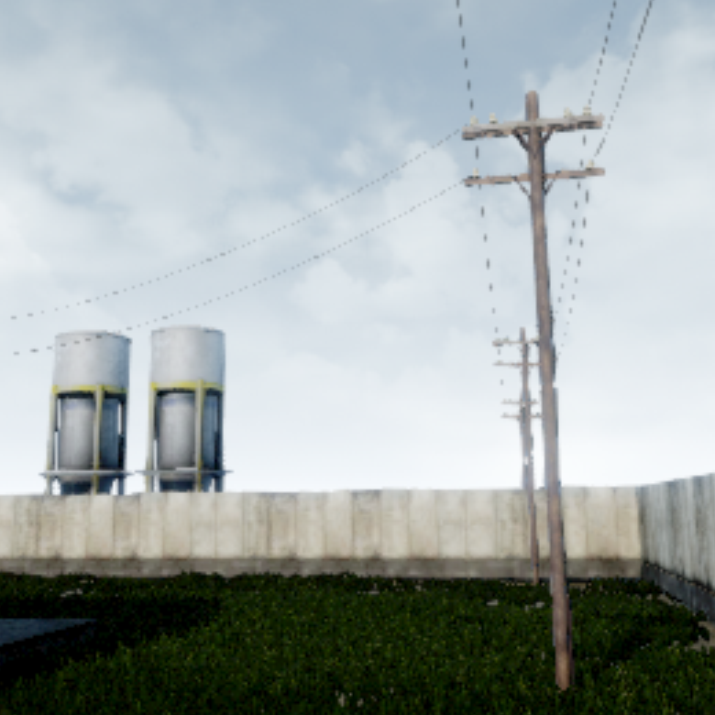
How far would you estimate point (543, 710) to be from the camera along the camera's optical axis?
12.0 meters

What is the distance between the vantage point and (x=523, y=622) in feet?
65.4

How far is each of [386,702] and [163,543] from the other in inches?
1111

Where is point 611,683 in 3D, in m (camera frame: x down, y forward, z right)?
(4.98, 13.67, 3.89)

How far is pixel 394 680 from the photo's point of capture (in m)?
15.1

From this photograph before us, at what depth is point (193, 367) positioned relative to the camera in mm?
46948

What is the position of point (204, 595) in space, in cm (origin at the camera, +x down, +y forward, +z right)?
(766, 2859, -494)

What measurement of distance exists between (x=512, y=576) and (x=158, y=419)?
21218 mm

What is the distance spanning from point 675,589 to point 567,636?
1649cm

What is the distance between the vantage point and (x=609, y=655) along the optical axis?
17.2 m

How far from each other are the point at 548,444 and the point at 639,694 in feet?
12.6

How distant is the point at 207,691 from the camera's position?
13725 millimetres

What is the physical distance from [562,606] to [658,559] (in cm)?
1971

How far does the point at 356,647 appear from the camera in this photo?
17.2m

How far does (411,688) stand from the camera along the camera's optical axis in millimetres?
13691

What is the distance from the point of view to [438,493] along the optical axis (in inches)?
1486

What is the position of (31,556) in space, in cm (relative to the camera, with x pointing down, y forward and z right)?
(911, 4044, -1495)
